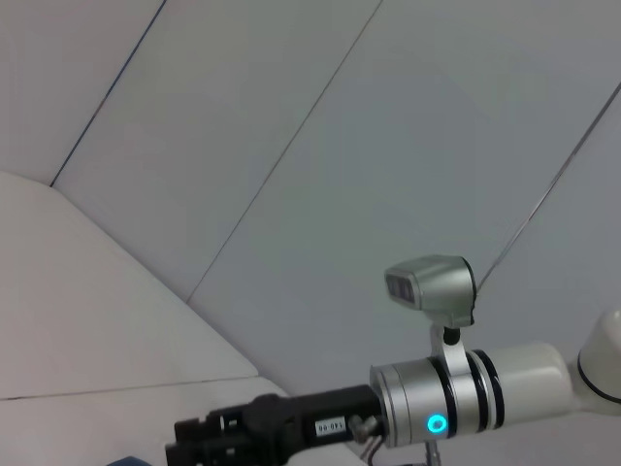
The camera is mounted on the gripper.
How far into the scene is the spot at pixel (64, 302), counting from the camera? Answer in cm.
72.9
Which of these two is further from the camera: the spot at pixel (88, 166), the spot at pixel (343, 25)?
spot at pixel (88, 166)
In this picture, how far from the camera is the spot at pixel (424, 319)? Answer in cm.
85.8
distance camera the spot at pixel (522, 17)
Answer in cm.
87.2
